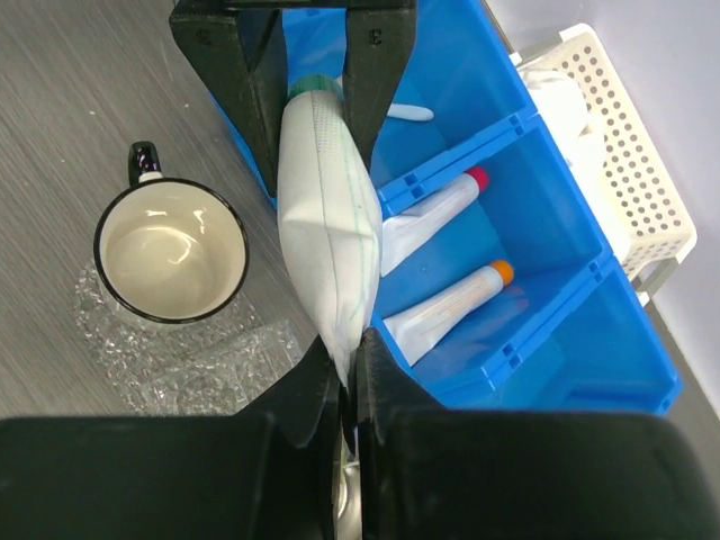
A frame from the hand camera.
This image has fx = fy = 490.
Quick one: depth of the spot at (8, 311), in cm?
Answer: 32.8cm
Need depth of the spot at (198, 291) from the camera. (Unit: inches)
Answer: 15.0in
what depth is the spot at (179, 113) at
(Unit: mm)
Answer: 409mm
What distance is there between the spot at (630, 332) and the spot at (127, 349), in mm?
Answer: 455mm
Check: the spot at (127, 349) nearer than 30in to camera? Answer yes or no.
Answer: Yes
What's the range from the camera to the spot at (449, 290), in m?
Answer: 0.475m
